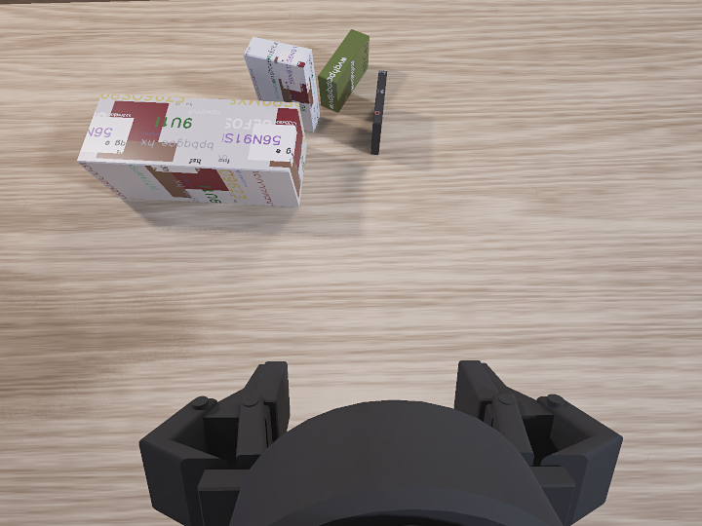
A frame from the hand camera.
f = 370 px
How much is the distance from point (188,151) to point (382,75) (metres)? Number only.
0.163

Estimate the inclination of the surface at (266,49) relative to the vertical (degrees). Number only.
90

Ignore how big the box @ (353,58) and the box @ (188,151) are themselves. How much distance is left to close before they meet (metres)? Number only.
0.044

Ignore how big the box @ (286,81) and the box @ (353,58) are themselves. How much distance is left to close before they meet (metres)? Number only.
0.011

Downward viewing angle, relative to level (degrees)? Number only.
70

